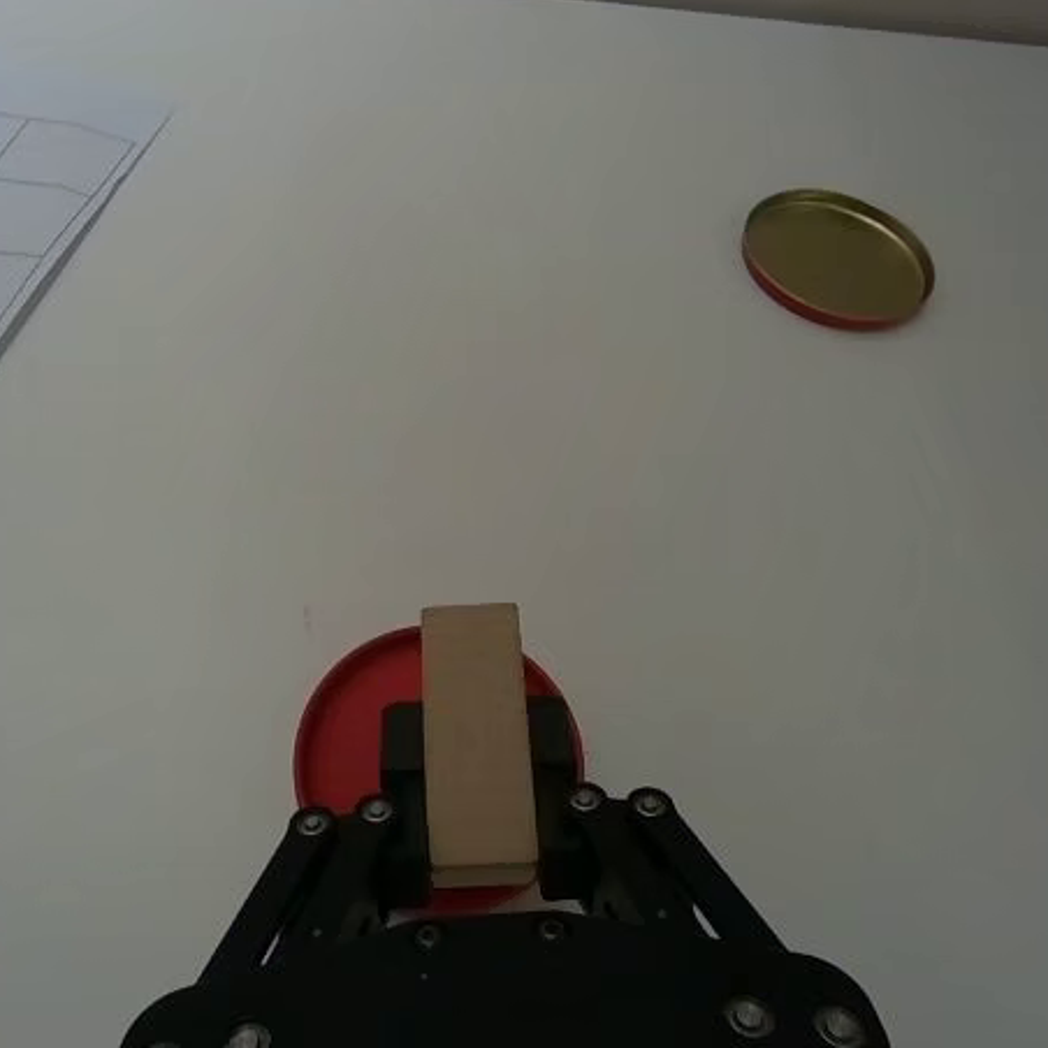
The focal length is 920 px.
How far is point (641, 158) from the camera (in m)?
0.342
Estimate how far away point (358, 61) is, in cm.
35.7
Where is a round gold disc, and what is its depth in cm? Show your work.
Pixel: (835, 256)
Endpoints: (747, 216), (924, 304)
Size in pixels = sqrt((924 - 747)^2 + (304 - 216)^2) = 198 px
Real size ≈ 6.7 cm
Distance from the camera = focal length * real size / size in pixels = 920 * 6.7 / 198 = 31.1 cm
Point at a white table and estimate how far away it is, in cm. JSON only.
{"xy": [476, 399], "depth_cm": 27.4}
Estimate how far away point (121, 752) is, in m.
0.207
